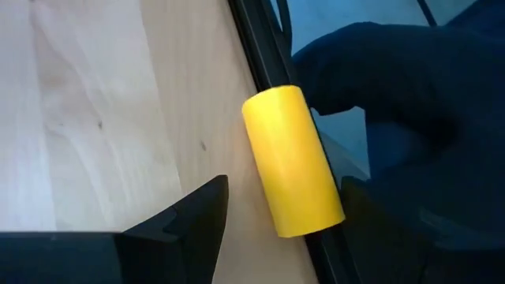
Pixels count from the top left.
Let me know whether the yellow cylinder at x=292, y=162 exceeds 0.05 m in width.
no
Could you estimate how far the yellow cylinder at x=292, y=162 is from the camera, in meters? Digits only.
0.104
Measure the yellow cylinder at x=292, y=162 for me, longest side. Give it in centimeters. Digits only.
6.1
